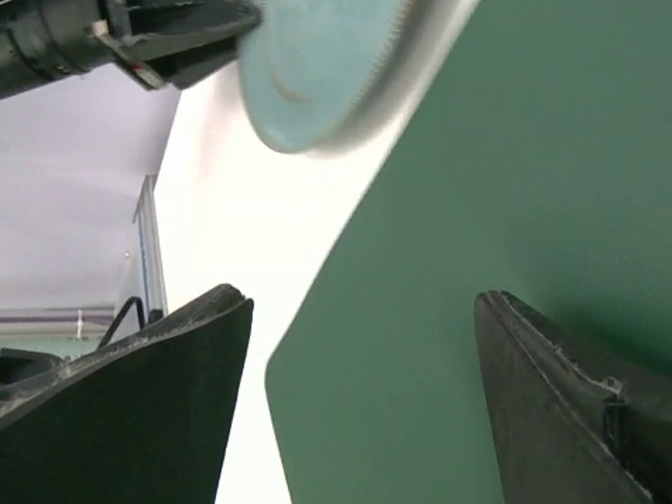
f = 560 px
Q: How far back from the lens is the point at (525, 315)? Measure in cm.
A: 11.2
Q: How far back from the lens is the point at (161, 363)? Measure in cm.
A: 9.0
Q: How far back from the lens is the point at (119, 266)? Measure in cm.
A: 84.3
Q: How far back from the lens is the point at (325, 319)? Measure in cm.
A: 27.5
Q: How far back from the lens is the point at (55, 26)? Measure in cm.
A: 36.0
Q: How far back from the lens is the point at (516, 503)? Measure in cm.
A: 11.0
